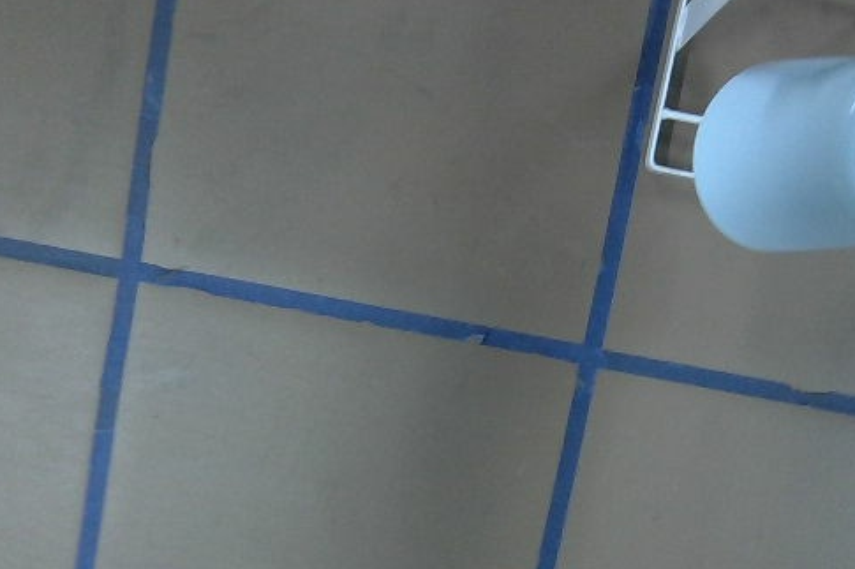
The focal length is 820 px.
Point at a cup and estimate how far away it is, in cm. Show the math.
Pixel: (820, 154)
Opposite edges: (834, 59), (845, 245)
Apparent size = √((845 - 834)² + (245 - 59)²) = 186 px
True size ≈ 6.2 cm
Distance from the camera = focal length × true size / apparent size = 820 × 6.2 / 186 = 27.3 cm
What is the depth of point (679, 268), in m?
0.417
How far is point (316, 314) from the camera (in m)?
0.418
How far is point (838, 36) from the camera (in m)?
0.404
